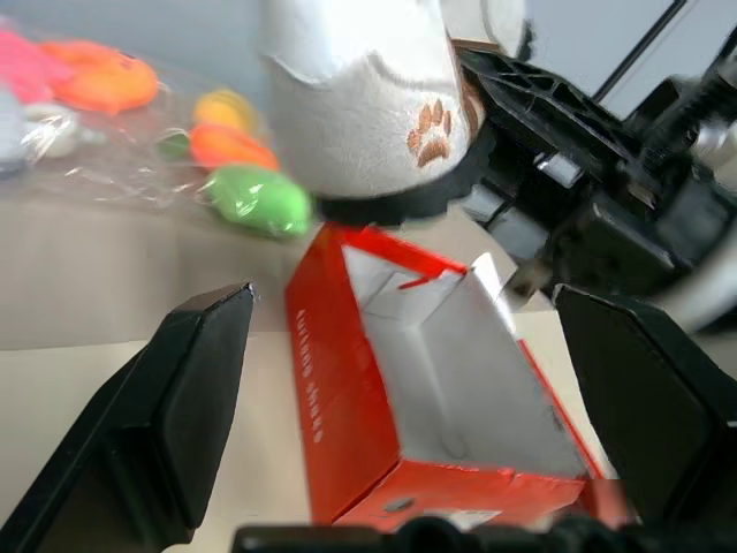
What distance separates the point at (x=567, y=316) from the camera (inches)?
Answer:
3.9in.
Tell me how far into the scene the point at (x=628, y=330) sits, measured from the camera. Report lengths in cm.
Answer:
7.5cm.
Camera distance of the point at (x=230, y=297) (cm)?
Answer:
9.0cm.
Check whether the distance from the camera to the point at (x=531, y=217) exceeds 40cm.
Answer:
No.
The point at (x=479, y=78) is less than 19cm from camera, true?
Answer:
Yes.
